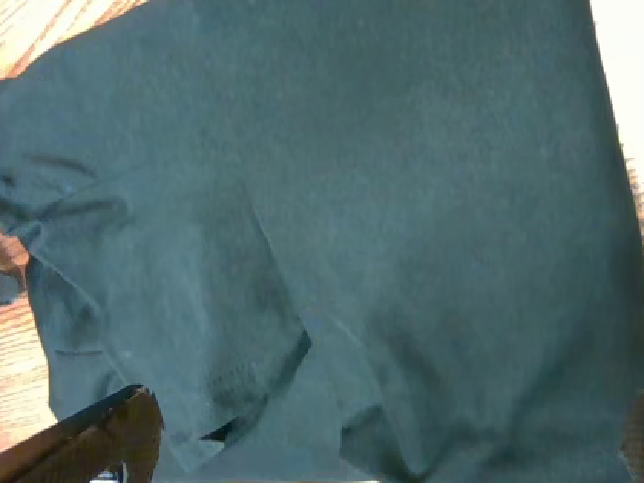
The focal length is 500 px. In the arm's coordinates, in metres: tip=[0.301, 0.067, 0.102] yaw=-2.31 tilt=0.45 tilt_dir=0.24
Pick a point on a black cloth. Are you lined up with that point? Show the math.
Black cloth: pixel (298, 174)
Where the gripper would land: (498, 272)
Gap right in the image ≈ -0.092 m
Gap up in the image ≈ 0.036 m
Image right, in the arm's axes = (cos(yaw), sin(yaw)) = (cos(-2.31), sin(-2.31)) = (-0.674, -0.739)
Image up, in the arm's axes = (-sin(yaw), cos(yaw)) = (0.739, -0.674)
Move = gap right · image right + gap up · image up = -0.092 · (-0.674, -0.739) + 0.036 · (0.739, -0.674) = (0.089, 0.044) m
New position = tip + move = (0.301, 0.067) + (0.089, 0.044) = (0.390, 0.111) m
Length of the move = √(0.089² + 0.044²) = 0.099 m
Lined up (within 0.02 m)? 0.099 ≥ 0.02, so no
